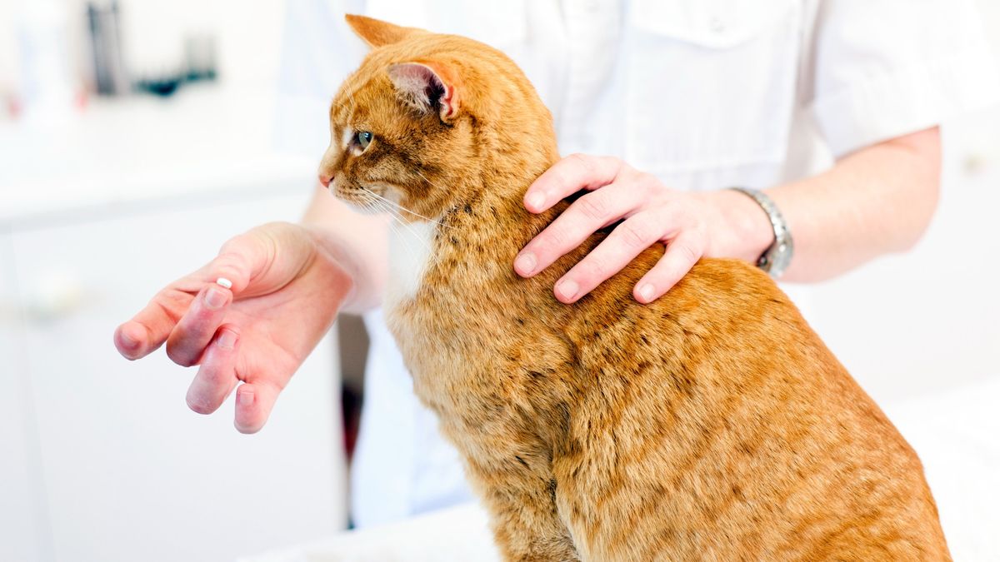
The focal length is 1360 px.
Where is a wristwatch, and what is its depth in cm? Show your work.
Position in the image: (781, 236)
Endpoints: (759, 191), (780, 276)
Apparent size = sqrt((780 - 759)^2 + (276 - 191)^2) = 88 px
Physical size ≈ 5.2 cm
Distance from the camera = focal length * physical size / apparent size = 1360 * 5.2 / 88 = 80.4 cm
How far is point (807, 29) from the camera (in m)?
0.931
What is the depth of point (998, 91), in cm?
89.5
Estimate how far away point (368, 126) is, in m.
0.660
